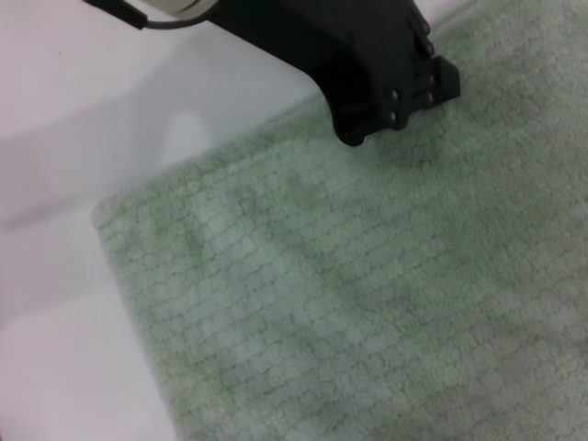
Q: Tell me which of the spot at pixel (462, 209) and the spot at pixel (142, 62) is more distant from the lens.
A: Probably the spot at pixel (142, 62).
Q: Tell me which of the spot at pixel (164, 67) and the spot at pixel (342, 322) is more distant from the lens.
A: Probably the spot at pixel (164, 67).
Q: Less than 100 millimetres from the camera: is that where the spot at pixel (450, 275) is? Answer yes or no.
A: no
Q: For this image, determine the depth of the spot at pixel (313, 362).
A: I'd say 242 millimetres.
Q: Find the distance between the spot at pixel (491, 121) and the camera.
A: Its depth is about 268 millimetres.
